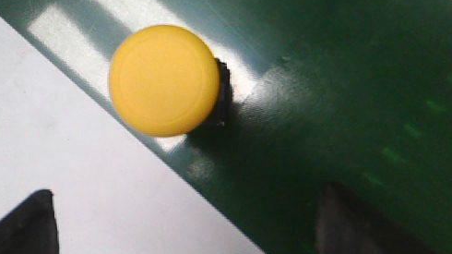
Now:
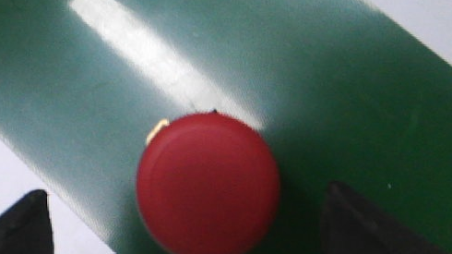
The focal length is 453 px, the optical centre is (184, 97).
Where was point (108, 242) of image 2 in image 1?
[209, 205]
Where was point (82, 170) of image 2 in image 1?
[184, 143]
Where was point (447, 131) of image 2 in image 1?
out of view
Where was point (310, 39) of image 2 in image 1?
[393, 26]
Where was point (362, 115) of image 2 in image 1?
[440, 95]
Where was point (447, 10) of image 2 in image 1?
out of view
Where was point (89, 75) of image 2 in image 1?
hidden
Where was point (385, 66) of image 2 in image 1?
out of view
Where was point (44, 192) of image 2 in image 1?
on the gripper
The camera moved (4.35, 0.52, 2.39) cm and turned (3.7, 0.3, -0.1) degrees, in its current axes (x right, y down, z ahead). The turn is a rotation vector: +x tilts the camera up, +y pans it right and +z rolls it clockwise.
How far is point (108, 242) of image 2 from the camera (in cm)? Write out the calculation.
Match in image 1: (209, 205)
Lens distortion: small
With the camera's turn undone = (209, 205) rotated by (-3.7, -0.3, 0.1) degrees = (207, 236)
Shift in x = 207 - 108 = 99 px
Pixels from centre = 207 - 184 = 23 px
Depth = (focal length * move right - pixels from centre * move ahead) / shift = (453 * 4.35 - 23 * 2.39) / 99 = (1970.55 - 54.97) / 99 = 1915.58 / 99 = 19.3 cm
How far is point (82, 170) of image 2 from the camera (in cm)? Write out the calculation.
Match in image 1: (184, 143)
Lens distortion: small
With the camera's turn undone = (184, 143) rotated by (-3.7, -0.3, 0.1) degrees = (182, 173)
Shift in x = 182 - 82 = 100 px
Pixels from centre = 182 - 184 = -2 px
Depth = (focal length * move right - pixels from centre * move ahead) / shift = (453 * 4.35 - (-2) * 2.39) / 100 = (1970.55 - (-4.78)) / 100 = 1975.33 / 100 = 19.8 cm
